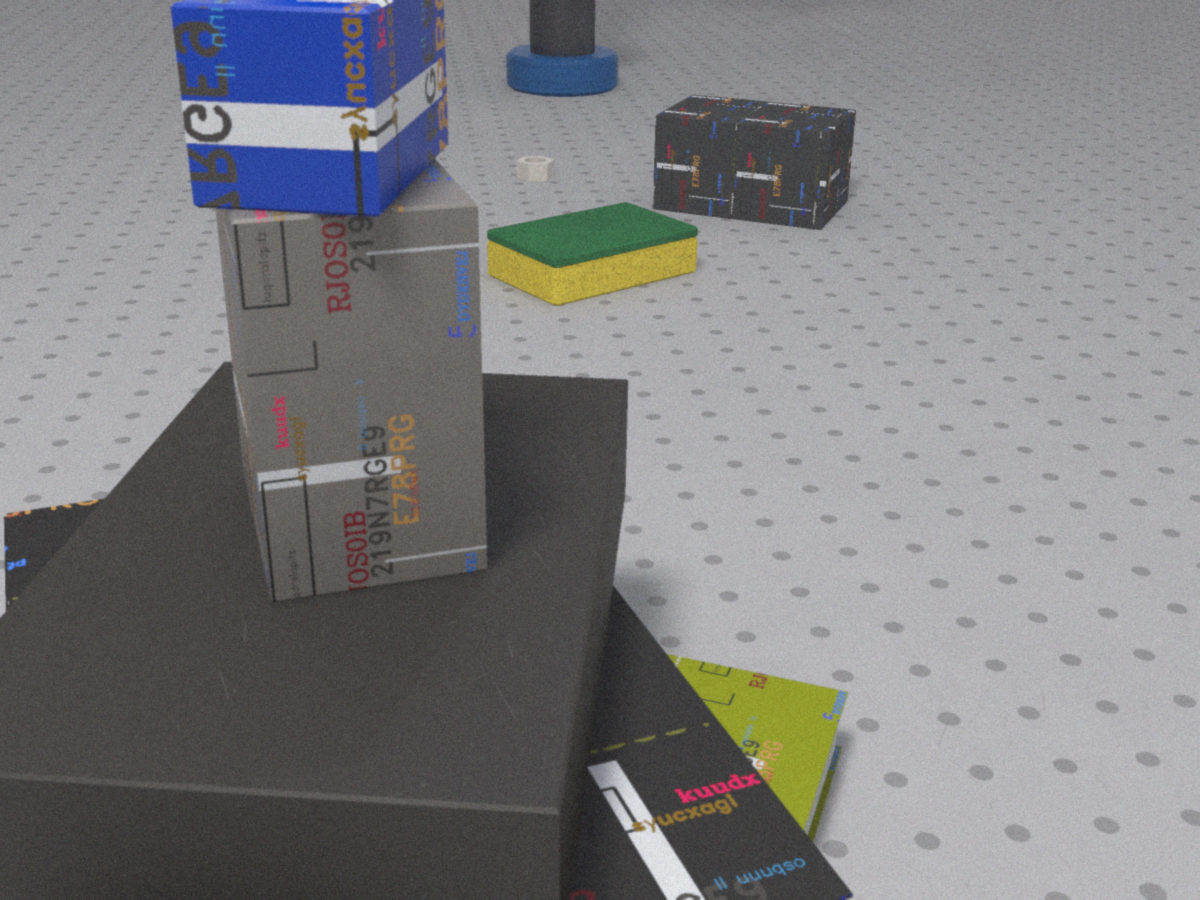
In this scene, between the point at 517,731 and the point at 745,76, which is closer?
the point at 517,731

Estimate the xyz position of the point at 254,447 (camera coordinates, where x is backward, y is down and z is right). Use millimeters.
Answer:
(-301, -1, -76)

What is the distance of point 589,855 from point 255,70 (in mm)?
181

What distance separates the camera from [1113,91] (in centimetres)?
140.9

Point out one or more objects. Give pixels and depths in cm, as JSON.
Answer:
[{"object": "box", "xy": [310, 101], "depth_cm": 27.2}, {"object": "nut", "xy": [535, 168], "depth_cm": 104.6}]

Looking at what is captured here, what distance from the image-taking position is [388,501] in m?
0.316

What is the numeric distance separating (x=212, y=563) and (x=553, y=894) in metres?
0.125

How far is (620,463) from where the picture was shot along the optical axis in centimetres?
41.8

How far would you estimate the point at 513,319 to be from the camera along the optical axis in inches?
30.59

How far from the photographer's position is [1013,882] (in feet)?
1.245

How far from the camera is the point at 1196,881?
381 mm

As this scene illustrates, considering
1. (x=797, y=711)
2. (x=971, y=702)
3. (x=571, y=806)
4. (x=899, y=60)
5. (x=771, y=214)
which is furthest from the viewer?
(x=899, y=60)

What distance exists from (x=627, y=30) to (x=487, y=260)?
0.978 meters

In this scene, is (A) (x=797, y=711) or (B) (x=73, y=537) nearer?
(B) (x=73, y=537)

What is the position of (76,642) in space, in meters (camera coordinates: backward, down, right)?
(-0.302, 0.042, -0.115)

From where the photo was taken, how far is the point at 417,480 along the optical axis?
0.316 meters

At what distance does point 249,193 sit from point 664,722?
16.5cm

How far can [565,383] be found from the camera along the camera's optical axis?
17.27 inches
